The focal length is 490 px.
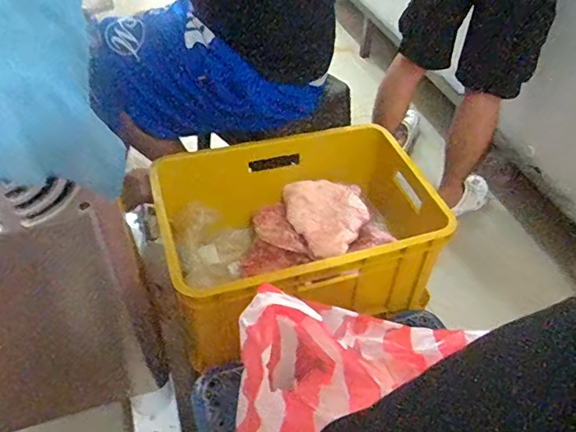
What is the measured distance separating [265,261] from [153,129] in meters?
0.411

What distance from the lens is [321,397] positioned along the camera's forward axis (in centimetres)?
54.0

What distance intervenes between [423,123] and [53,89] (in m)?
1.666

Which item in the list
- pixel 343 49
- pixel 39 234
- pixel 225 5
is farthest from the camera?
pixel 343 49

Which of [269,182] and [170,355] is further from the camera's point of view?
[269,182]

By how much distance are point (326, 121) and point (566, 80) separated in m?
0.575

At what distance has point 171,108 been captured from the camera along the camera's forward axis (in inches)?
43.91

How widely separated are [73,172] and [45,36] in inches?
4.28

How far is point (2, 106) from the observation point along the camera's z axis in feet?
1.219

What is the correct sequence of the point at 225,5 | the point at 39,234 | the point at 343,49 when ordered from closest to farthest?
the point at 39,234
the point at 225,5
the point at 343,49

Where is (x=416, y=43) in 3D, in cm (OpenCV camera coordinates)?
(38.7, -52.2, 145.6)

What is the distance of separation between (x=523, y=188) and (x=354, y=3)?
1.418m

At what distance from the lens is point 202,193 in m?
1.127

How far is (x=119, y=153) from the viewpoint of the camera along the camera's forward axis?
0.419 m

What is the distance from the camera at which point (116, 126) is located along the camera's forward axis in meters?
1.217

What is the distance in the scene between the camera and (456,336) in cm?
66.6

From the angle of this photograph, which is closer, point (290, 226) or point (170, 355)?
point (170, 355)

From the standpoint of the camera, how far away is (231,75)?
104.0cm

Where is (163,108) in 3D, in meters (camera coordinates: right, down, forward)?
(-0.277, -0.239, 1.119)

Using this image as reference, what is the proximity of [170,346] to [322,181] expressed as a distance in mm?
469

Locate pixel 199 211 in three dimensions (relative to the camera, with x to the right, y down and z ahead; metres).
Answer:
(-0.193, -0.010, 1.091)

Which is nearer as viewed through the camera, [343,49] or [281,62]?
[281,62]

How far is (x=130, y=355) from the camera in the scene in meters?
0.942
